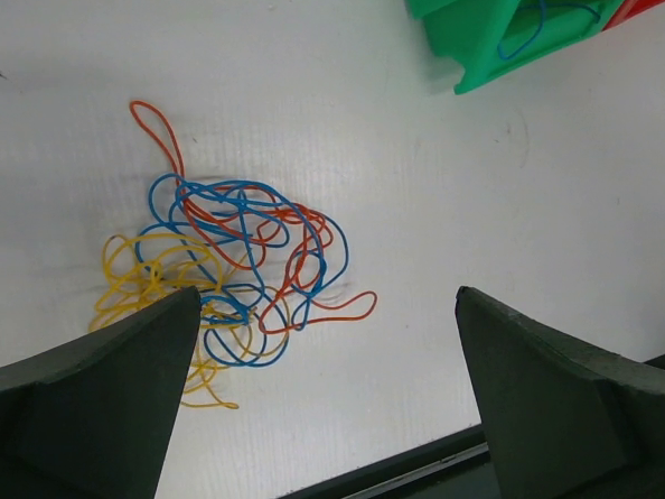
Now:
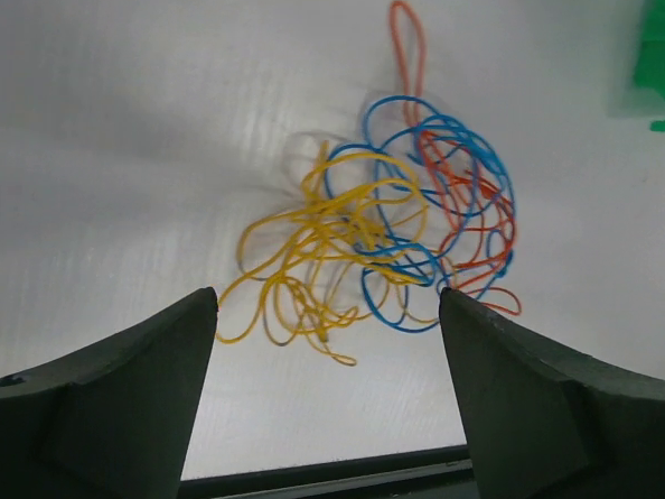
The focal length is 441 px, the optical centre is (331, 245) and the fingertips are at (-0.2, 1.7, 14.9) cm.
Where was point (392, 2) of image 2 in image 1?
[129, 104]
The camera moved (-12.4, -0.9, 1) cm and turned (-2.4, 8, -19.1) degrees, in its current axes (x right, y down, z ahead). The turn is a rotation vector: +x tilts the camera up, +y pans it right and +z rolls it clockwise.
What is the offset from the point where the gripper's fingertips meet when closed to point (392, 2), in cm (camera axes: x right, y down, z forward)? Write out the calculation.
In image 1: (129, 104)
Lens distortion: small
Corrected for the turn = (129, 104) rotated by (2.4, -8, 19.1) degrees = (113, -2)
Parallax in x = 113 - 392 = -279 px
Pixels from centre = 113 - 331 = -218 px
Depth = (focal length * move right - pixels from centre * move ahead) / parallax = (441 * (-12.4) - (-218) * 1) / (-279) = (-5468.4 - (-218)) / (-279) = -5250.4 / (-279) = 18.8 cm
Right of the camera = (x - centre x) * depth / focal length = (392 - 331) * 18.8 / 441 = 2.6 cm
Down from the camera = (y - centre y) * depth / focal length = (2 - 245) * 18.8 / 441 = -10.4 cm
From the fingertips = (right, down, depth) - fingertips = (2.6, -10.4, 18.8) - (-0.2, 1.7, 14.9) = (2.8, -12.1, 3.9) cm
If I closed now, would that point be between the fingertips? no
